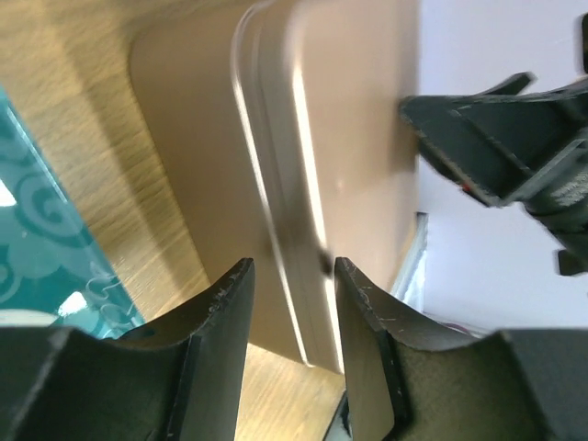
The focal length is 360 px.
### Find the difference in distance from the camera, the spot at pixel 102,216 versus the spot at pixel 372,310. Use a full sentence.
Seen from the camera, the spot at pixel 102,216 lies further off than the spot at pixel 372,310 by about 0.049m.

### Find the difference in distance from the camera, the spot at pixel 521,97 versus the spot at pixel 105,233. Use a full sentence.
Seen from the camera, the spot at pixel 521,97 lies further off than the spot at pixel 105,233 by about 0.060m.

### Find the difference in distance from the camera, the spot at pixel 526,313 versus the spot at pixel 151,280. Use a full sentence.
Seen from the camera, the spot at pixel 526,313 lies further off than the spot at pixel 151,280 by about 0.561m.

